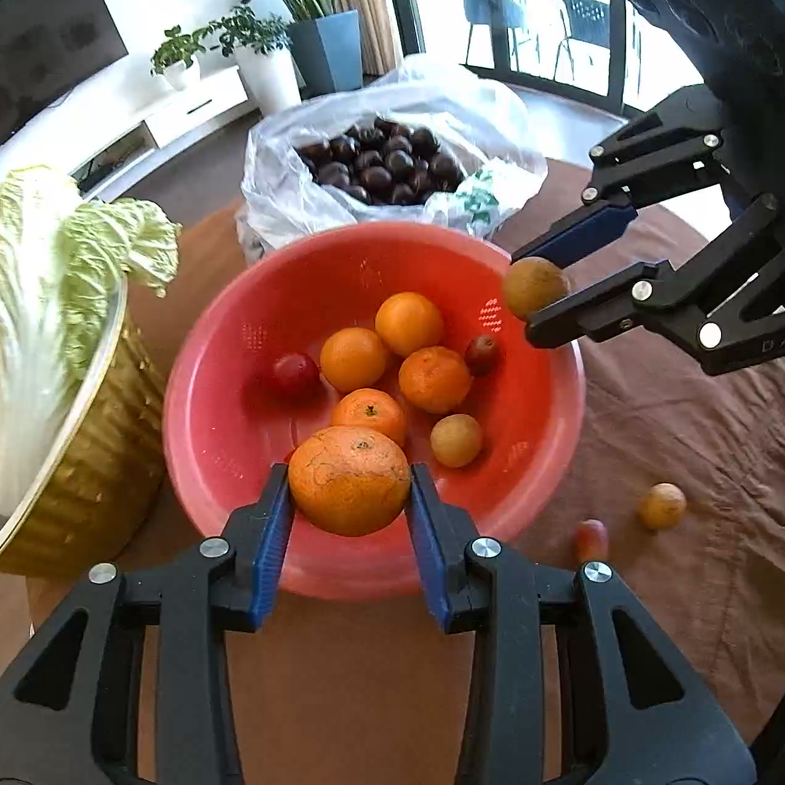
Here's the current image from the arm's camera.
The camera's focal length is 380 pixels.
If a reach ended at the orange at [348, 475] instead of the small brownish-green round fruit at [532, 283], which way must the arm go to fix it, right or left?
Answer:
Right
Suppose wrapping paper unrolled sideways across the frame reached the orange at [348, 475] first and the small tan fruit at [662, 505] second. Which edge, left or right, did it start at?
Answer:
Left
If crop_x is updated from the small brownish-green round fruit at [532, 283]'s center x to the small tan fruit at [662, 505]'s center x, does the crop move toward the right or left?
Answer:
Right
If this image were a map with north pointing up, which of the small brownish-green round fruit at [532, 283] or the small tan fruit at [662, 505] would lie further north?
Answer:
The small brownish-green round fruit
